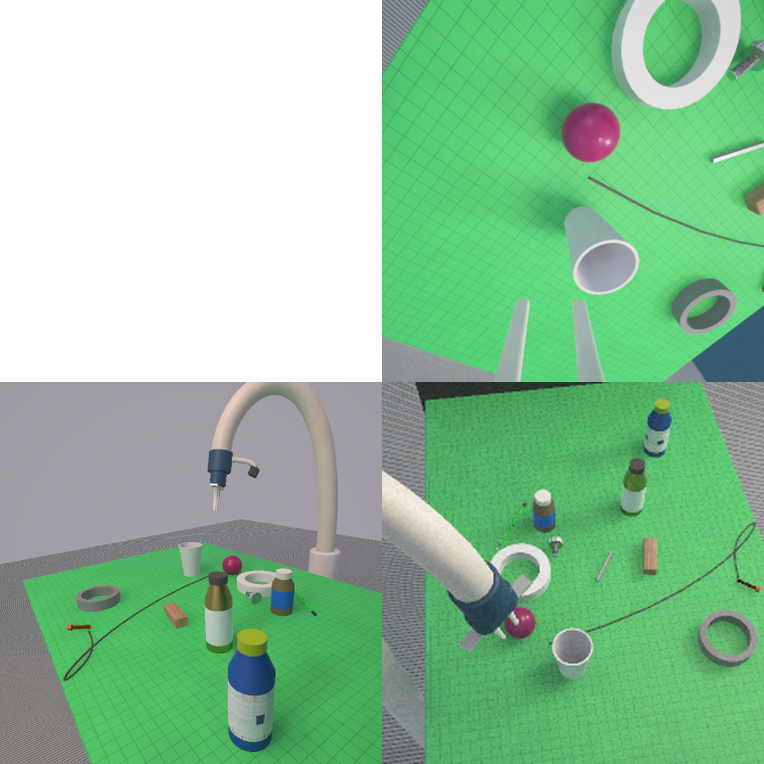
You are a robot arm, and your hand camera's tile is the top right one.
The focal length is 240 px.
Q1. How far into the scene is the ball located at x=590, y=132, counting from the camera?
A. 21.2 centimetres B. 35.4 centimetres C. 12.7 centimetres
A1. A. 21.2 centimetres

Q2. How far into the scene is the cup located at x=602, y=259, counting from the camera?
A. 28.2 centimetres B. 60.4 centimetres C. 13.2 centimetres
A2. A. 28.2 centimetres

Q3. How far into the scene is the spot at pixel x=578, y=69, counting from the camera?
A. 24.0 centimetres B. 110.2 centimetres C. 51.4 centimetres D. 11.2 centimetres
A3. A. 24.0 centimetres

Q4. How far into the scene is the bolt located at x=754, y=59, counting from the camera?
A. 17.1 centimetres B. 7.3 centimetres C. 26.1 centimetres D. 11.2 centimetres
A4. C. 26.1 centimetres

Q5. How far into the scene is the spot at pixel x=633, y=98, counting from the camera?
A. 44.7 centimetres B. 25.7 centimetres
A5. B. 25.7 centimetres

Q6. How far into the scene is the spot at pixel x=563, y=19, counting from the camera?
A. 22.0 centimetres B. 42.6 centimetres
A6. A. 22.0 centimetres

